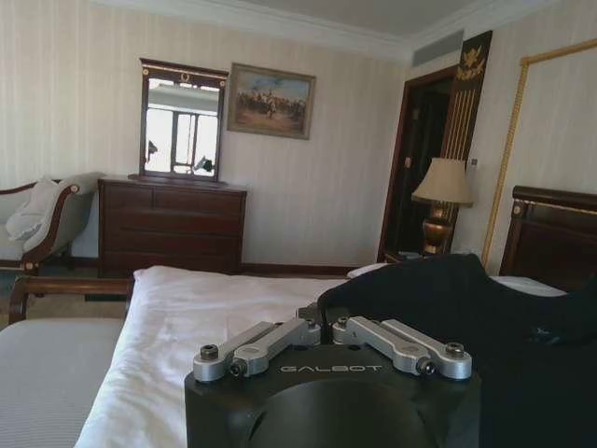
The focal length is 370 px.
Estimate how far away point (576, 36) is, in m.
2.003
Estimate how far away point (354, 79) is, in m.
3.604
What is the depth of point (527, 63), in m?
2.283
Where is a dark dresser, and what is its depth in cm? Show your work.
Pixel: (169, 223)
Opposite edges: (100, 226), (242, 226)
Size in pixels = 242 - 100 = 142 px
True size ~ 112.1 cm
Distance = focal length * true size / size in pixels = 370 * 112.1 / 142 = 292.1 cm
